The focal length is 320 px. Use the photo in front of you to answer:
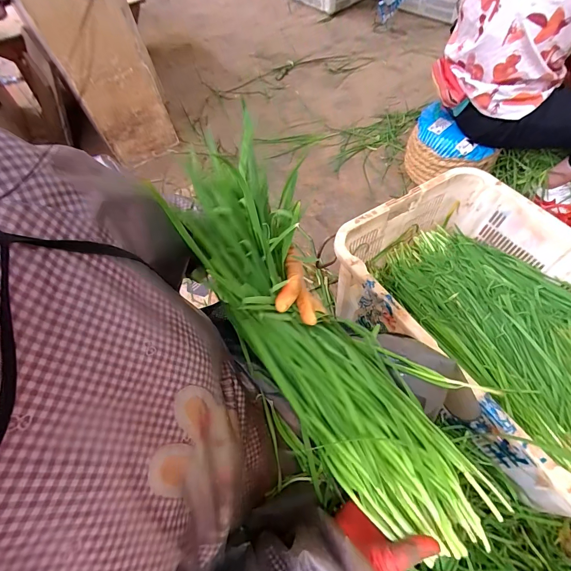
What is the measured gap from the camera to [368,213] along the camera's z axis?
73.0cm

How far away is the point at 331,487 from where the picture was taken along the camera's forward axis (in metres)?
0.455

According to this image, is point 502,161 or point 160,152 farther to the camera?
point 160,152

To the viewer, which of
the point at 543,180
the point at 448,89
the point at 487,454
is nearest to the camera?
the point at 487,454

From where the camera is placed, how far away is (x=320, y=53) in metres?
1.753

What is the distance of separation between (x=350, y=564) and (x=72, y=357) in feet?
1.081

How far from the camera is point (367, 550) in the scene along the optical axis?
1.140 feet

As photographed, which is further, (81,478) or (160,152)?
(160,152)

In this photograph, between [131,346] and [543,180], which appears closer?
[131,346]

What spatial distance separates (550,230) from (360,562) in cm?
79.0

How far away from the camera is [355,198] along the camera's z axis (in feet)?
4.103

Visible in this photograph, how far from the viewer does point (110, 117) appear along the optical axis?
4.127ft

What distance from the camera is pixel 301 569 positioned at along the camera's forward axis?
32.6cm

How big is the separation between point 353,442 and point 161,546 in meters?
0.202

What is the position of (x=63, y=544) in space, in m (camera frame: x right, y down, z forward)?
(-0.128, 0.149, 0.187)

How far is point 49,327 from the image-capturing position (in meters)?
0.198

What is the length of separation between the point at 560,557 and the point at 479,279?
57.4cm

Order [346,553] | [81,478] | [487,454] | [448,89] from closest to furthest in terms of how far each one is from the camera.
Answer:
[81,478]
[346,553]
[487,454]
[448,89]

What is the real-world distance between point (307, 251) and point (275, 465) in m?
0.825

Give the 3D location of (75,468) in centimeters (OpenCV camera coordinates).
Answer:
(-12.5, 10.9, 19.3)

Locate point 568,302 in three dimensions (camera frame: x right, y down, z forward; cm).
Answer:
(63.0, 3.8, 71.3)

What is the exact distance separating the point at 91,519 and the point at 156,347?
111mm

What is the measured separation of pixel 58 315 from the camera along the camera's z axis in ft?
0.667
